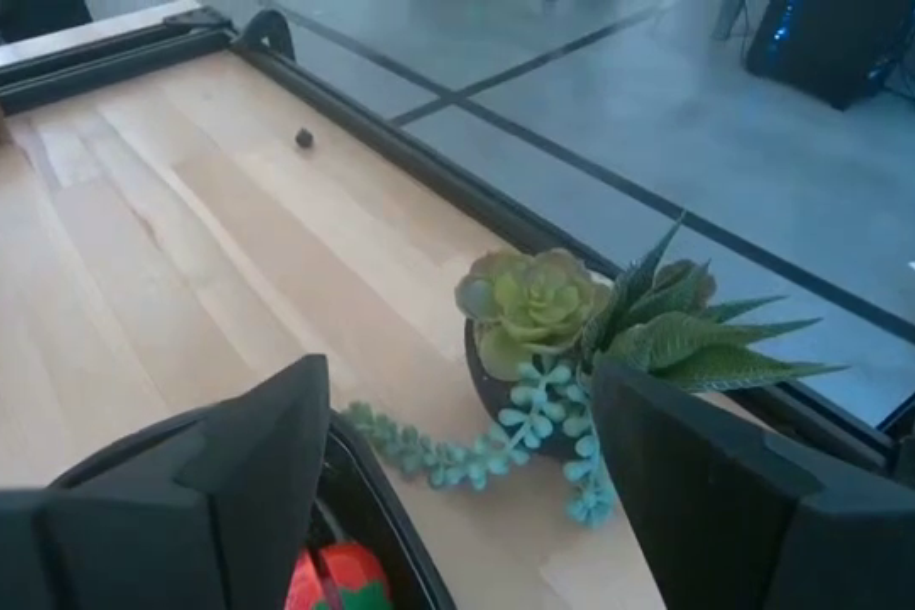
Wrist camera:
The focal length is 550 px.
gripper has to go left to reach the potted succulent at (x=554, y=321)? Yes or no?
no
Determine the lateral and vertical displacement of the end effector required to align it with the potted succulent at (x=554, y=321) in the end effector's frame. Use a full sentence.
In the tool frame, pointing the fingers straight at the potted succulent at (x=554, y=321) calls for a shift of 5.2 cm to the right and 3.5 cm down.
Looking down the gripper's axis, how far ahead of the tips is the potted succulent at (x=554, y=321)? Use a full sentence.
To be level with the potted succulent at (x=554, y=321), the gripper must still advance 12.5 cm.
